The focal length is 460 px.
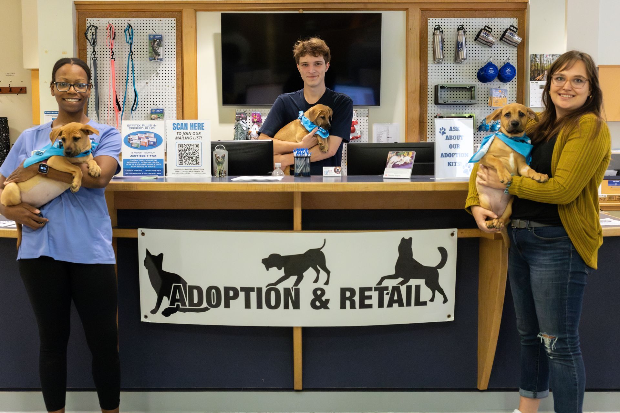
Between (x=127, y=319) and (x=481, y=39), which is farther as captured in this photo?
(x=481, y=39)

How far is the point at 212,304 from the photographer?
2.00 metres

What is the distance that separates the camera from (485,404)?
213cm

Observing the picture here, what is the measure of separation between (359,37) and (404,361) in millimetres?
3386

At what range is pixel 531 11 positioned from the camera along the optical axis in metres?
4.35

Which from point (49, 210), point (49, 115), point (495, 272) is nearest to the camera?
point (49, 210)

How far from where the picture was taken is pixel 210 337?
6.94ft

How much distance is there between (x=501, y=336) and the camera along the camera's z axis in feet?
6.87

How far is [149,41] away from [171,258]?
10.6 ft

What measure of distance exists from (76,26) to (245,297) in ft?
12.4

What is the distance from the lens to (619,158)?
13.9 ft

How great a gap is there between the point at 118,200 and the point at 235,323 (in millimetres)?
761

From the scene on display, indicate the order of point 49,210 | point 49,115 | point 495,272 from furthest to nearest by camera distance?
point 49,115 → point 495,272 → point 49,210

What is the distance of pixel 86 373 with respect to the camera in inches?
83.8

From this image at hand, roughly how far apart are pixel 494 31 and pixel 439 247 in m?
3.35

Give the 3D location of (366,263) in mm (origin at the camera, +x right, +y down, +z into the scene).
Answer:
(243, 243, 1972)

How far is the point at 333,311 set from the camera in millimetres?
1991

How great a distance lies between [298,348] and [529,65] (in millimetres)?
3765

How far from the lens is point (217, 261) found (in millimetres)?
1979

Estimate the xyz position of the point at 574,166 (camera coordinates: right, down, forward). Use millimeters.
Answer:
(833, -126, 1458)

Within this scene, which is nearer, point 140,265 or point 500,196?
point 500,196

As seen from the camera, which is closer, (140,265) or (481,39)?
(140,265)

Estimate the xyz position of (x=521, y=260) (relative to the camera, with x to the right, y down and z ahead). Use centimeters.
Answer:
(76, 19, 166)
